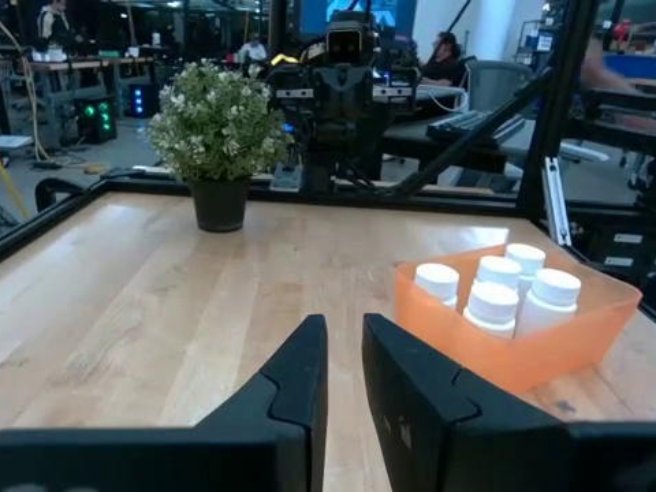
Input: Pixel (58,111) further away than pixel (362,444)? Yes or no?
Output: yes
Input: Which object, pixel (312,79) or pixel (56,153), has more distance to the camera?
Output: pixel (56,153)
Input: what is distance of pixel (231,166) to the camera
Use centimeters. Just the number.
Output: 51.4
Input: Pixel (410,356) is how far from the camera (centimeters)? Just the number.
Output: 8.1
